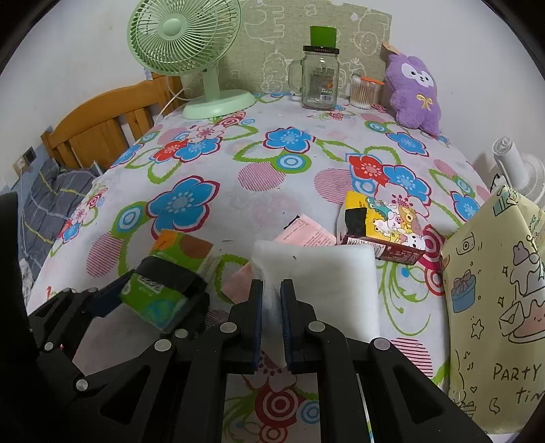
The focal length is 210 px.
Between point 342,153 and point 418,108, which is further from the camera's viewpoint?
point 418,108

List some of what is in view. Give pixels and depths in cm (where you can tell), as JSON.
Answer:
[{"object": "pink sheet", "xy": [306, 233], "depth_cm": 16.7}, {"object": "cartoon-printed pack", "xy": [381, 228], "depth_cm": 14.5}, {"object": "yellow party bag", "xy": [493, 306]}]

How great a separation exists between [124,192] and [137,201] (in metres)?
0.04

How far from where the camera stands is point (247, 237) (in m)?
0.18

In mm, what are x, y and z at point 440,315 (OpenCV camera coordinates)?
(138, 66, 119)

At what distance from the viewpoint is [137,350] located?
0.12 m

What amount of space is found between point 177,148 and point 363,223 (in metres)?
0.29

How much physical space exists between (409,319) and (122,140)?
90.8 centimetres

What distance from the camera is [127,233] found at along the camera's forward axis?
0.19m

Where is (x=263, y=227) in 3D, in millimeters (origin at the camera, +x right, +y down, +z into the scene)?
(-6, -5, 183)

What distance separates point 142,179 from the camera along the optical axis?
247 mm

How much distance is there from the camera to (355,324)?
4.27 inches

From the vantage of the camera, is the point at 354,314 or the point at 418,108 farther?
the point at 418,108

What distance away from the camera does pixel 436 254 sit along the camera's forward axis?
154mm

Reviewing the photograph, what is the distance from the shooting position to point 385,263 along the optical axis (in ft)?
0.51

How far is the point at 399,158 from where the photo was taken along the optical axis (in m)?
0.25

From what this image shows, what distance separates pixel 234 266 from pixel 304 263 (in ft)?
0.18

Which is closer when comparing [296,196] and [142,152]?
[296,196]
